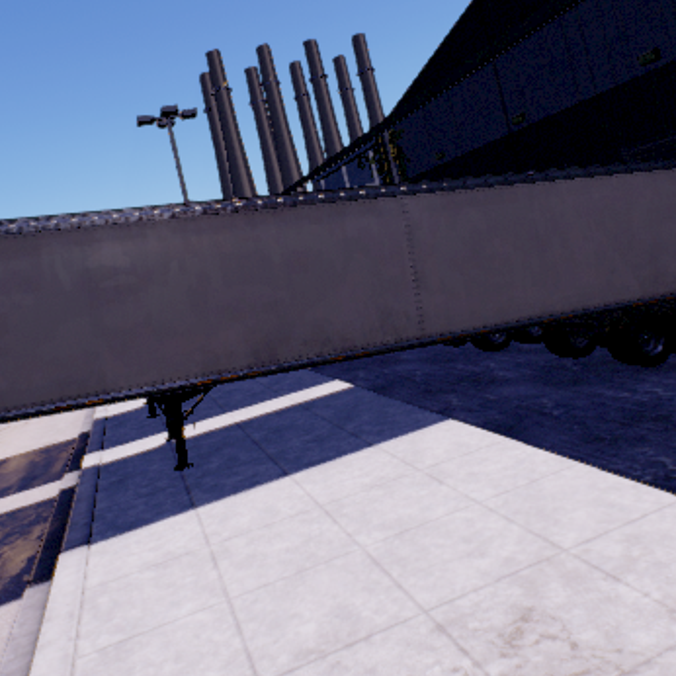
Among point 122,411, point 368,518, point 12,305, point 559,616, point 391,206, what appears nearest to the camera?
point 559,616

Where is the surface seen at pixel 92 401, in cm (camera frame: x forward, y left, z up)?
(917, 359, -87)

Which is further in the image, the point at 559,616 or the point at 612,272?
the point at 612,272

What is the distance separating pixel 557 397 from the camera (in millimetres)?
11577

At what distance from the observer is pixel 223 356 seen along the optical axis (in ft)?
32.1

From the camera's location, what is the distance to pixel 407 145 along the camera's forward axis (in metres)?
25.6

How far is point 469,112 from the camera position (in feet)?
68.8

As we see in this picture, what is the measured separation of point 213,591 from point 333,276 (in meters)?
5.62

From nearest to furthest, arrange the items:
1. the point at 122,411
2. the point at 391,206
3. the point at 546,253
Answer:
the point at 391,206
the point at 546,253
the point at 122,411

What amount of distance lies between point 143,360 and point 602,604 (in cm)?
693

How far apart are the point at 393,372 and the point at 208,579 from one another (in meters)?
11.1

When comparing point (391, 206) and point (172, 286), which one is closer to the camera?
point (172, 286)

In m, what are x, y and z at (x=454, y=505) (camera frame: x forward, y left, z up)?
(6.48, -1.13, -1.59)

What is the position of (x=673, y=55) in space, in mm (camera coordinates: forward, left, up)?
(13508, -7459, 6345)

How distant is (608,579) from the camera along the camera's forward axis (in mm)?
4739

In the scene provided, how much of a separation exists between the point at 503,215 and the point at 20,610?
30.4ft

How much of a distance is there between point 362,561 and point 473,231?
6980 millimetres

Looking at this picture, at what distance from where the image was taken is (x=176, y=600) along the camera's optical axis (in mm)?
5820

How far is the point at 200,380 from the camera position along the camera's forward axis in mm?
9663

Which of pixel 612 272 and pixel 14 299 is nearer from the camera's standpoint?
pixel 14 299

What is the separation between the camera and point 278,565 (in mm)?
6046

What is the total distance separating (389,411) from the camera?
10458 mm

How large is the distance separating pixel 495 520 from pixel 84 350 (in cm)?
618
